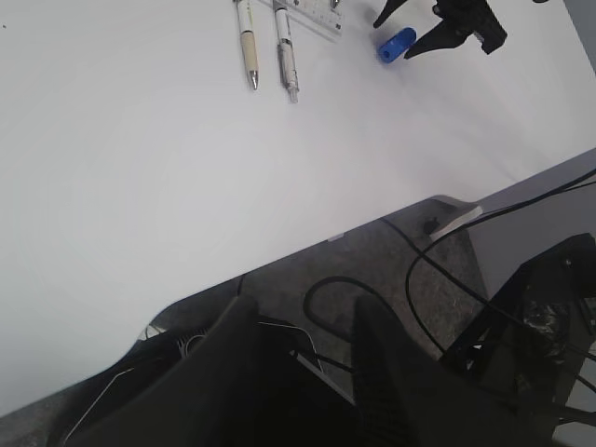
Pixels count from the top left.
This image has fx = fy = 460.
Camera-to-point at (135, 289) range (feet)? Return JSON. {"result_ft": 1.1}
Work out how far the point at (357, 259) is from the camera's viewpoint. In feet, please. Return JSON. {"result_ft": 4.2}
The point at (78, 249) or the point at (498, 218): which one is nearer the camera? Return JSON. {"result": "point at (78, 249)"}
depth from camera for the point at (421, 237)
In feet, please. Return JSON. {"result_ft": 4.6}
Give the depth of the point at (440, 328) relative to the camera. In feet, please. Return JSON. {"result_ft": 4.5}
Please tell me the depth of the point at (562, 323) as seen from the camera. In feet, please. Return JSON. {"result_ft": 1.7}
